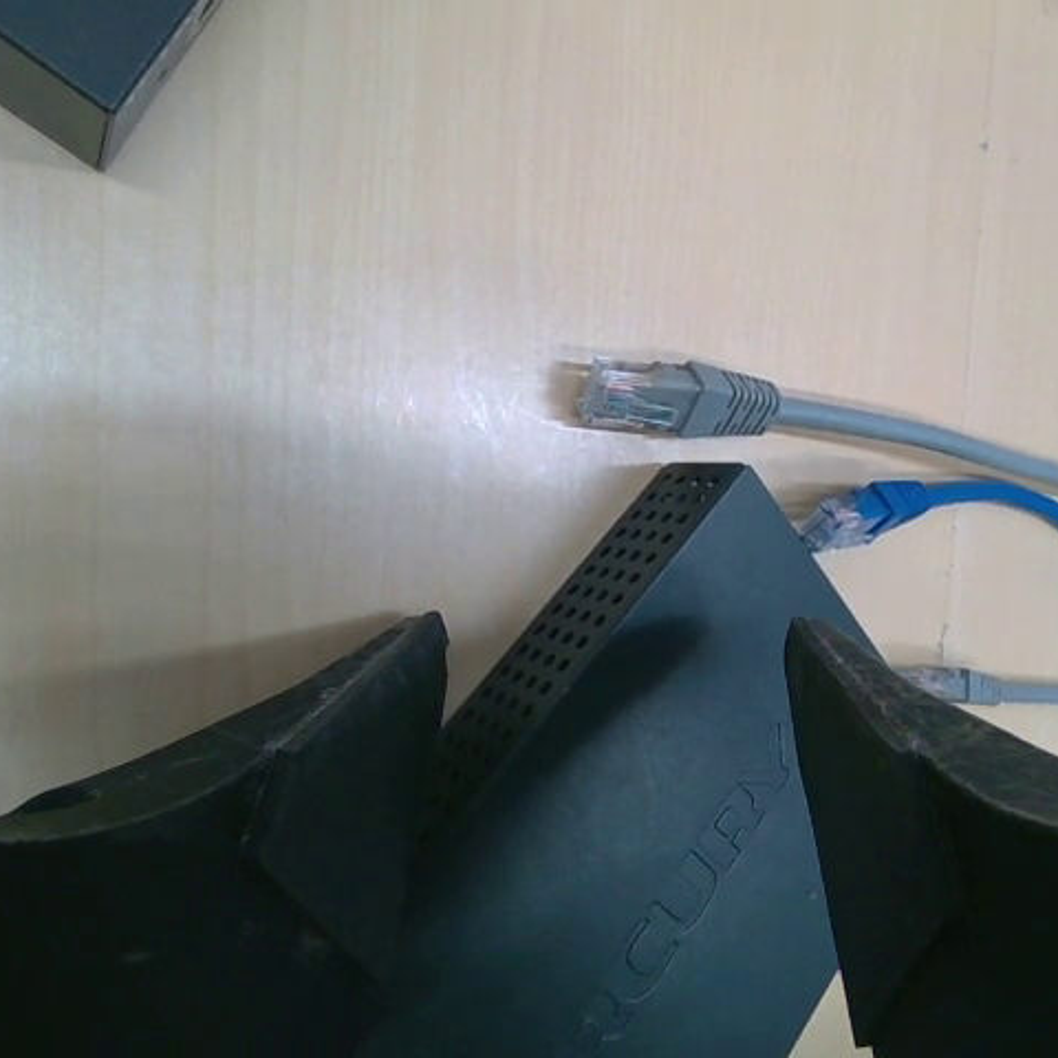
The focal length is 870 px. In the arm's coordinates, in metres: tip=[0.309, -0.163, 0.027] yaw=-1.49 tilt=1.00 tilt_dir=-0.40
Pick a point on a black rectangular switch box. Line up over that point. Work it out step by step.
Black rectangular switch box: pixel (78, 67)
Where the gripper would land: (616, 635)
Gap right in the image ≈ -0.076 m
Gap up in the image ≈ 0.072 m
Image right, in the arm's axes = (cos(yaw), sin(yaw)) = (cos(-1.49), sin(-1.49)) = (0.081, -0.997)
Image up, in the arm's axes = (-sin(yaw), cos(yaw)) = (0.997, 0.081)
Move = gap right · image right + gap up · image up = -0.076 · (0.081, -0.997) + 0.072 · (0.997, 0.081) = (0.066, 0.082) m
Target = tip + move = (0.309, -0.163) + (0.066, 0.082) = (0.375, -0.081) m
Length of the move = √(0.066² + 0.082²) = 0.105 m
Lined up before moving (within 0.02 m)? 0.105 ≥ 0.02, so no
